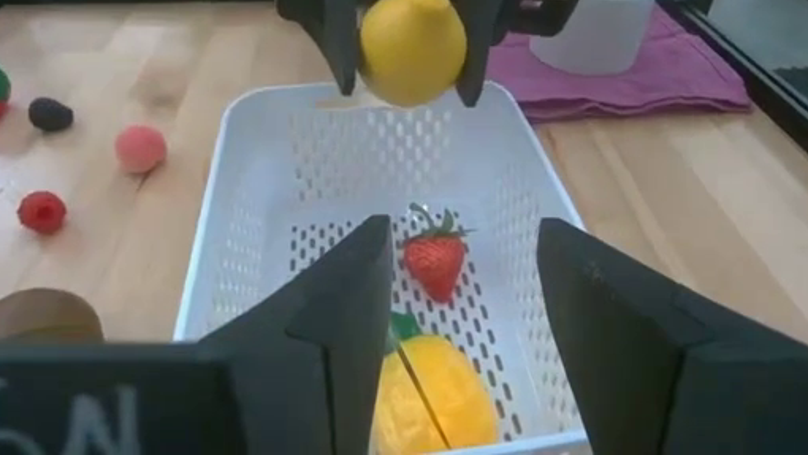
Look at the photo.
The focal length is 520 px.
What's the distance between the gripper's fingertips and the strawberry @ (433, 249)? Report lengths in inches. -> 6.4 inches.
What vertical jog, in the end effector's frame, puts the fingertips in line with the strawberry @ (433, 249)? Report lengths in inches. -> 3.2 inches down.
